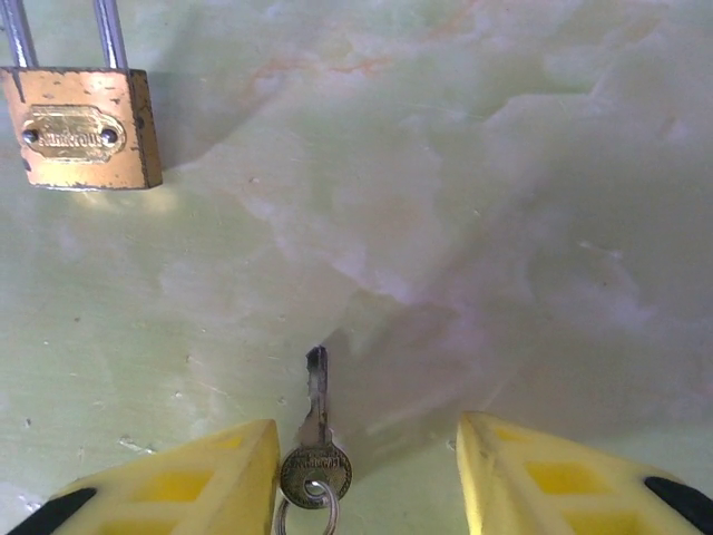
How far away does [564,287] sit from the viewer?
98mm

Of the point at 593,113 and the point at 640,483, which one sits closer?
the point at 640,483

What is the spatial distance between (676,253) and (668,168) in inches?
0.79

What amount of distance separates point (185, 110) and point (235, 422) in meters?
0.08

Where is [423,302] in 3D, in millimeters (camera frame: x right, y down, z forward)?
(15, 8, 100)

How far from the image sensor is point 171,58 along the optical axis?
0.11 metres

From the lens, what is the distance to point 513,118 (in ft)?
0.34

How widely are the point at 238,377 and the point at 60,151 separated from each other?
64 mm

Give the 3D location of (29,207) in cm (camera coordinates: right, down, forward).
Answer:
(-8.5, -1.5, 11.0)

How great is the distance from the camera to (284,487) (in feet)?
0.30

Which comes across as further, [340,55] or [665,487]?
[340,55]

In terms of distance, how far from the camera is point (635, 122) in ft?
0.34

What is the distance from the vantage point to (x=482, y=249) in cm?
10.1

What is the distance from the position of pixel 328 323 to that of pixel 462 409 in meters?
0.04

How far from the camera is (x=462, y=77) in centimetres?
10.7

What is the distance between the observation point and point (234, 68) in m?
0.11

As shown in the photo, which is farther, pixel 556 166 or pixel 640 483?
pixel 556 166
